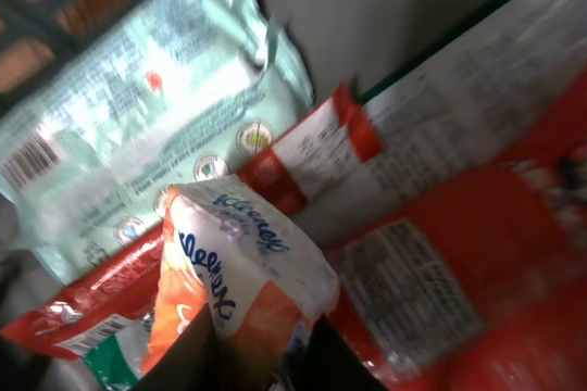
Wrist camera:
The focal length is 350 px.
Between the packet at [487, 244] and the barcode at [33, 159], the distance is 15.5 cm.
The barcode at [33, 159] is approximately 1.4 cm in width.
